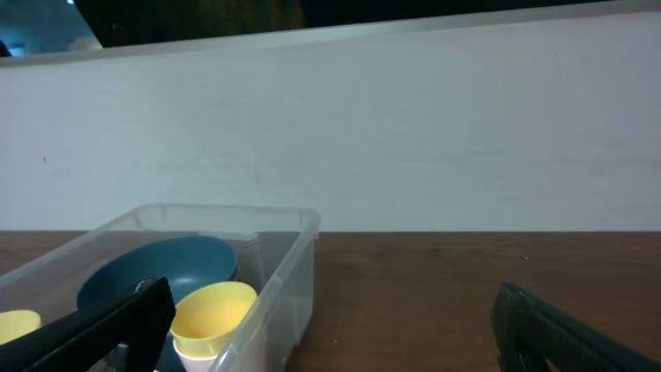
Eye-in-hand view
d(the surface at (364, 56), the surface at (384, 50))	33 mm
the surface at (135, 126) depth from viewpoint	630 mm
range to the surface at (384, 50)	524 mm
